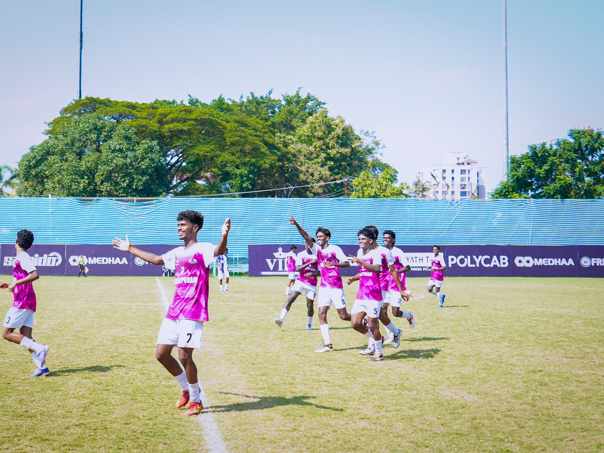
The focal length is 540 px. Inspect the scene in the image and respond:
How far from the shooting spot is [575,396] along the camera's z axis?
7094 millimetres

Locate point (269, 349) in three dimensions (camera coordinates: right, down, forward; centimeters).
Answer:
(-59, 222, 985)

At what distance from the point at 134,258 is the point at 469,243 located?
18111mm

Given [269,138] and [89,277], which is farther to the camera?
[269,138]

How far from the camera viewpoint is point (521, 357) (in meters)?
9.40

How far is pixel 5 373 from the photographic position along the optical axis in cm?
767

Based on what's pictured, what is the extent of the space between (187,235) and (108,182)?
31367 mm

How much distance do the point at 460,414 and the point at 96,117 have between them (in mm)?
35899

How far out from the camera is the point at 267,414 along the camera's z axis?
6.10m

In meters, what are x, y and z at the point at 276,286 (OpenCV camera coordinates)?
(-1.08, 2.57, 23.35)

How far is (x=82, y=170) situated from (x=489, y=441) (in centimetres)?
3373

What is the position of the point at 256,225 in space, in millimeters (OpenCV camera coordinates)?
(-2486, -50, 29505)

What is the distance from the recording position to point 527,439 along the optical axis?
216 inches

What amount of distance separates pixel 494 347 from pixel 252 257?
19.4 meters

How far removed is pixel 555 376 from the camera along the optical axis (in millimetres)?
8138

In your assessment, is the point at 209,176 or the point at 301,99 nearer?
the point at 209,176

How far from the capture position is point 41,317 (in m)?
13.0

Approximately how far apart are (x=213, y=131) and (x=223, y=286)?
2565 centimetres

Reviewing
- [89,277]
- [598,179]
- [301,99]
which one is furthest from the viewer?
[301,99]

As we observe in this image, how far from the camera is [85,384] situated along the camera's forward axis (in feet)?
23.6

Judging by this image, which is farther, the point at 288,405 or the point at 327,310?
the point at 327,310

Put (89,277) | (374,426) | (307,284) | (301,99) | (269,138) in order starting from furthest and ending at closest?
(301,99) > (269,138) > (89,277) > (307,284) > (374,426)

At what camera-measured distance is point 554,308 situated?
16.4 metres
